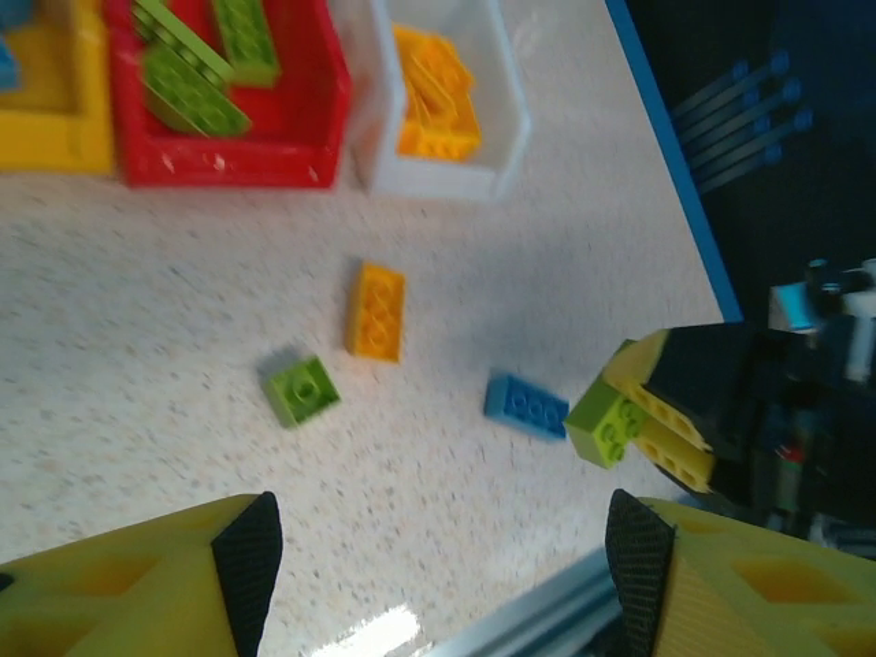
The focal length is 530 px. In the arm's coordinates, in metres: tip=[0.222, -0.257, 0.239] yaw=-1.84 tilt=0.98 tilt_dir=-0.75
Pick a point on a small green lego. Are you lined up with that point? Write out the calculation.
Small green lego: pixel (303, 390)
Spot straight below the gripper: (194, 524)
Offset right in the picture ≈ 0.045 m
Offset up in the picture ≈ 0.074 m
Picture right, in the arm's axes = (cos(yaw), sin(yaw)) = (cos(-1.84), sin(-1.84)) = (-0.266, -0.964)
Picture up, in the arm's axes = (-sin(yaw), cos(yaw)) = (0.964, -0.266)
Move = offset right × picture right + offset up × picture up = 0.045 × (-0.266, -0.964) + 0.074 × (0.964, -0.266) = (0.059, -0.063) m
New position = tip + move = (0.222, -0.257) + (0.059, -0.063) = (0.281, -0.320) m
Distance to move = √(0.059² + (-0.063)²) = 0.086 m
Lined up (within 0.02 m)? 0.086 ≥ 0.02, so no
